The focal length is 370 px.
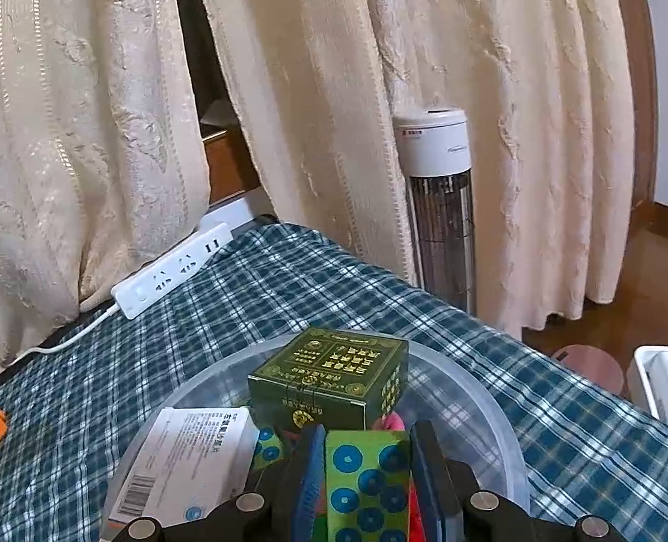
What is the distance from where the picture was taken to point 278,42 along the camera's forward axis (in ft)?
1.572

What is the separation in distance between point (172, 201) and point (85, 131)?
0.666ft

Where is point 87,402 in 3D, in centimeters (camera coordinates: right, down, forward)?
(-25.9, 12.1, 30.3)

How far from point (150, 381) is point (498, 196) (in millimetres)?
740

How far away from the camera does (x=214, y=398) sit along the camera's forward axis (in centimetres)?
23.2

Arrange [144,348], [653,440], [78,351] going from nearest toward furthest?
[653,440]
[144,348]
[78,351]

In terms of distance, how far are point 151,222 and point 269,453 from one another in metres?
0.343

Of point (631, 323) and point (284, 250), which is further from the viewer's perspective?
point (631, 323)

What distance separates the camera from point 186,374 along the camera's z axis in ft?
0.965

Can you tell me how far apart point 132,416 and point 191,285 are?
21.5 cm

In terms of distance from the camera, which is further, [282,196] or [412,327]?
[282,196]

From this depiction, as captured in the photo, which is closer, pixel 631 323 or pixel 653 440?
pixel 653 440

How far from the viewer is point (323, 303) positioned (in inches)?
13.08

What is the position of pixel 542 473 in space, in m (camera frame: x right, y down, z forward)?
(0.104, 0.098, 0.142)

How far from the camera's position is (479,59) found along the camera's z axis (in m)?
0.623

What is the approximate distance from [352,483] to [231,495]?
0.076 m

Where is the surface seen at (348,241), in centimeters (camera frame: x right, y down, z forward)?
(2.3, -4.9, 60.9)

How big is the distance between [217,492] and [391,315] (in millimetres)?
191

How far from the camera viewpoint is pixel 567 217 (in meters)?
0.973

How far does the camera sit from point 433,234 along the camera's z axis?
2.005ft

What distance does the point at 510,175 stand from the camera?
70.7 centimetres

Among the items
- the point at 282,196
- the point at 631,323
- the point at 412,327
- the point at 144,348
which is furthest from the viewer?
the point at 631,323

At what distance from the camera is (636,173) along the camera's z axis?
149.6 cm
